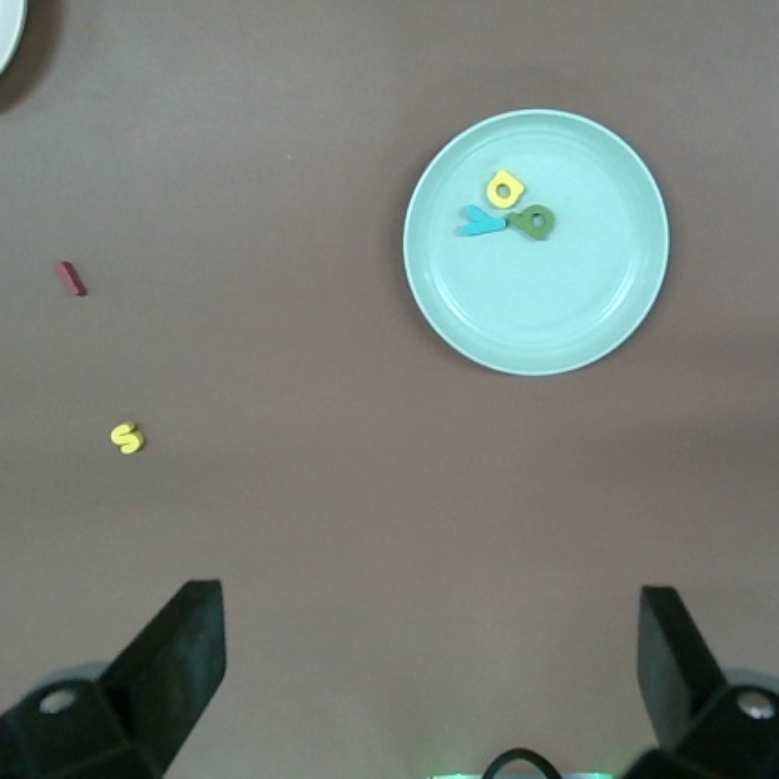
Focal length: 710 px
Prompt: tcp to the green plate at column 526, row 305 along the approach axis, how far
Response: Approx. 40.5 cm.

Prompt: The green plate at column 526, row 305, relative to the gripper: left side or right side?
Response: Right.

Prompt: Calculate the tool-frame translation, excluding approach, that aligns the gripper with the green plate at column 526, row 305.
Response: 4.8 cm right and 4.4 cm up.

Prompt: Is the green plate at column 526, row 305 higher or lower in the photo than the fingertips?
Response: Higher.

